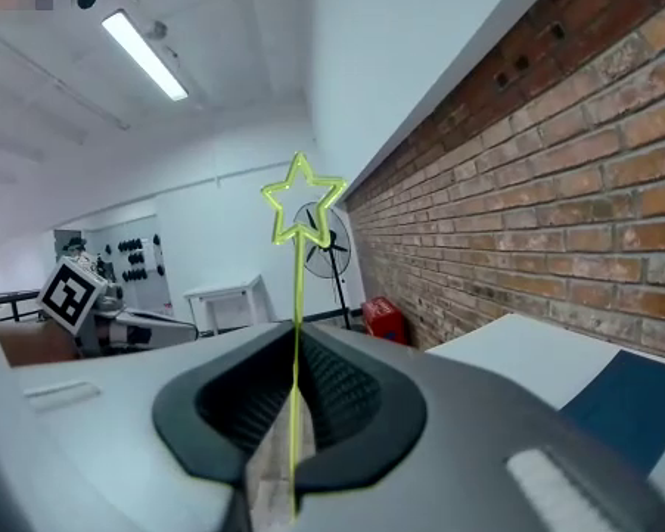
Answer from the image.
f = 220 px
The estimated depth of the point at (274, 87) from the camera is 224 centimetres.
Measured point to point, the point at (351, 19) and the point at (266, 246) are 246 centimetres apart.
From where the picture was taken, the point at (364, 186) is about 172 centimetres away.
The distance between the lens and the point at (103, 221) is 369 centimetres.
The point at (266, 246) appears at a camera distance of 273 centimetres.
The depth of the point at (182, 243) is 259 centimetres.
